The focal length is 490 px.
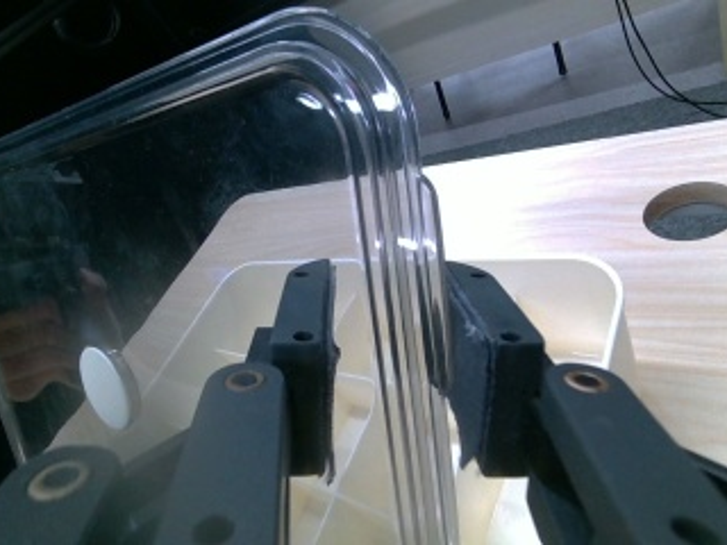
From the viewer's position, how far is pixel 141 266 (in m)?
0.208

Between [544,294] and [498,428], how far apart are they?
187 millimetres

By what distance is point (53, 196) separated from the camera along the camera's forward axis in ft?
0.726

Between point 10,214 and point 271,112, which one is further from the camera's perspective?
point 10,214

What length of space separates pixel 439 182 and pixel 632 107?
117.7 centimetres

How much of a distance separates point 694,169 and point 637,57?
1.388 meters

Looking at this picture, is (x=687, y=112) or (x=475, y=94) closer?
(x=687, y=112)

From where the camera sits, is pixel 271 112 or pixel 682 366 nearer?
pixel 271 112

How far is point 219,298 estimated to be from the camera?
0.193 meters

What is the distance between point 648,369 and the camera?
255mm

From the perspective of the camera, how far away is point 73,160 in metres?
0.207

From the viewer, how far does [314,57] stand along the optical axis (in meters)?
0.093

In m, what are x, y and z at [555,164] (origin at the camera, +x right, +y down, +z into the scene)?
(0.150, -0.085, 0.393)

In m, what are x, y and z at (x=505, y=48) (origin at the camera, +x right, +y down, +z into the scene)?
(0.402, -0.636, 1.416)

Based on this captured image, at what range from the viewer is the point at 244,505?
48mm

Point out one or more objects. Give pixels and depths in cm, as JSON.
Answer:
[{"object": "tray", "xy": [564, 282], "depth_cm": 23.9}]

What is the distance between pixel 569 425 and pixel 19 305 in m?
0.282

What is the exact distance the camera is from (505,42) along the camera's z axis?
1.401m
